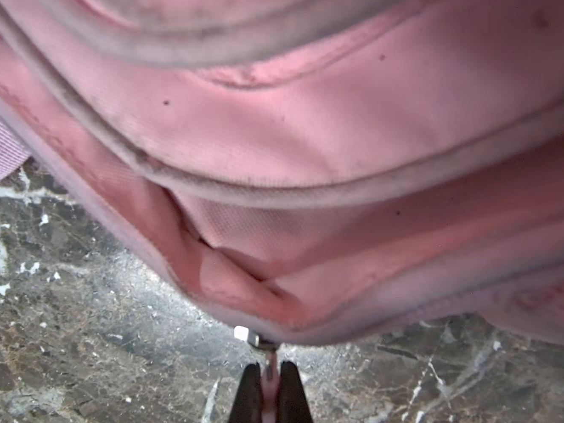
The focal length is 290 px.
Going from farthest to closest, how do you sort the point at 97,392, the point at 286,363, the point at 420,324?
the point at 97,392
the point at 420,324
the point at 286,363

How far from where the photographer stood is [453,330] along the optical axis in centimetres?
12.5

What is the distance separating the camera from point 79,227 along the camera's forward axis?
0.434ft

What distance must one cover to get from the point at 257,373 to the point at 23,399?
0.164 m

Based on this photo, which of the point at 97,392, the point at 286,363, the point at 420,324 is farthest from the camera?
the point at 97,392

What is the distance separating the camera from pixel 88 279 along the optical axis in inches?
5.37

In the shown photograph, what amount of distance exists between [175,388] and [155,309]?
41 mm

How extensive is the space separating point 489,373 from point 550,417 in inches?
1.23

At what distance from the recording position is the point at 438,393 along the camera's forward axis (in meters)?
0.130

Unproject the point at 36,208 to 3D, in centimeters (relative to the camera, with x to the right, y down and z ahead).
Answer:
(-12.0, -0.1, 13.3)

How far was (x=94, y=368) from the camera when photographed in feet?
0.473

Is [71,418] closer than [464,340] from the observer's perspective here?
No

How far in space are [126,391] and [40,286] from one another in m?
0.067

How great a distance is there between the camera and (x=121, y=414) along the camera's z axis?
14.7cm

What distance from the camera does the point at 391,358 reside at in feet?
0.425

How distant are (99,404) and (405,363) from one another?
0.158 metres

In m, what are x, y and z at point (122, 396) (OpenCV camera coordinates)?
(-0.085, 0.091, 0.145)

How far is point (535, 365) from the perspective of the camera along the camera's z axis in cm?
12.5

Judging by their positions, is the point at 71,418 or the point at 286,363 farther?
the point at 71,418

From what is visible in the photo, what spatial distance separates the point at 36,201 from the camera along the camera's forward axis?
132 millimetres

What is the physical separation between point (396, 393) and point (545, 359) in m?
0.061

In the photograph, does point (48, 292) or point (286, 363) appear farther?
point (48, 292)

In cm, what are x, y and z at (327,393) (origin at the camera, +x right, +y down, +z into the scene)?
(2.1, 8.0, 13.5)
